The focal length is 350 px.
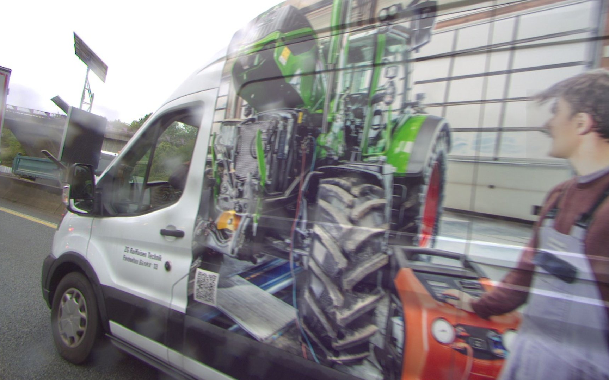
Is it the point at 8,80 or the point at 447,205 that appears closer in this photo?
the point at 447,205

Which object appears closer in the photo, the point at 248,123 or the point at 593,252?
the point at 593,252

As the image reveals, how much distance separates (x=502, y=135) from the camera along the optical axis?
45.9 inches

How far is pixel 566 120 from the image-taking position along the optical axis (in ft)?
3.53

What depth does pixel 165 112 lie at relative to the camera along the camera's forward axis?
8.01 ft

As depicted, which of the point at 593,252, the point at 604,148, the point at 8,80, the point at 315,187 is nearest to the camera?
the point at 604,148

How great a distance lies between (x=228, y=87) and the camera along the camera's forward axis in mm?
2125

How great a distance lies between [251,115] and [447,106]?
1110 mm

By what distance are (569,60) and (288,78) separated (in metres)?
1.25

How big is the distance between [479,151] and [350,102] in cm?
61

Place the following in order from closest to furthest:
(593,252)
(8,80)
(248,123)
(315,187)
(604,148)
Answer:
(604,148) < (593,252) < (315,187) < (248,123) < (8,80)

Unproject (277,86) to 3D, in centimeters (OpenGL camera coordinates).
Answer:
(-14, 54, -189)

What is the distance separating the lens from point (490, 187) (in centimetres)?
115

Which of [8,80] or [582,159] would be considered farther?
[8,80]

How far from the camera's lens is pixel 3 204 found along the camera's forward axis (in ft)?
38.1

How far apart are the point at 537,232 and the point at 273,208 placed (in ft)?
3.55

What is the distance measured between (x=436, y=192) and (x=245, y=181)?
1.08 m

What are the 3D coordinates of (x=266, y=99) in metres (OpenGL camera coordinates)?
(-0.21, 0.49, -1.94)

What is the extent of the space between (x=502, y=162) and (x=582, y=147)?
21 centimetres

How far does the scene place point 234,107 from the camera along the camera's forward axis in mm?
2102

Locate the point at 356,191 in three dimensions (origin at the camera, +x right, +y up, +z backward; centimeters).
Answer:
(21, -1, -141)

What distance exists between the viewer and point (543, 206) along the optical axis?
4.03 ft

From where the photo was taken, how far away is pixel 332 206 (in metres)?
1.43
